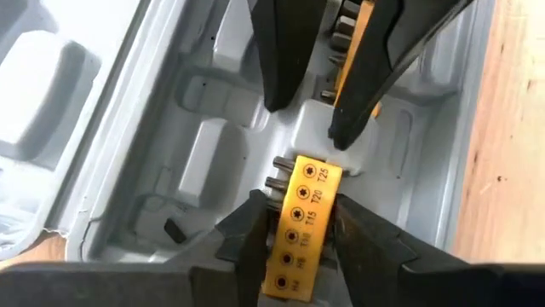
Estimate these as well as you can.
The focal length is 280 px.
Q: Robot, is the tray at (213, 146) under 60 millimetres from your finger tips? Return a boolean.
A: true
